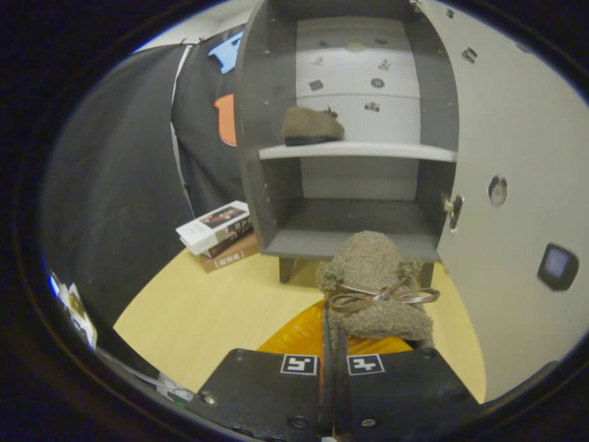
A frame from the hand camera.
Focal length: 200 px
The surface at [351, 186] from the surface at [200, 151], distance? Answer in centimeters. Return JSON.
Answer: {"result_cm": 69.2}
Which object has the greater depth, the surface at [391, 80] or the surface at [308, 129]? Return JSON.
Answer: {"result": "surface at [391, 80]"}
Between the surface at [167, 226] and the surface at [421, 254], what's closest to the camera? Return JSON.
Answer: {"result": "surface at [421, 254]"}
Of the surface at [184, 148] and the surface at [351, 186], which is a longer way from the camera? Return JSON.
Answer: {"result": "surface at [184, 148]"}
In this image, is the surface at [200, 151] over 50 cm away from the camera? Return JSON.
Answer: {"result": true}
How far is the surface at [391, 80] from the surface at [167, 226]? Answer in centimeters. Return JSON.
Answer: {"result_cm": 106.9}
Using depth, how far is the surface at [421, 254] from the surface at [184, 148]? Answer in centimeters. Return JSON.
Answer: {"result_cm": 102.5}
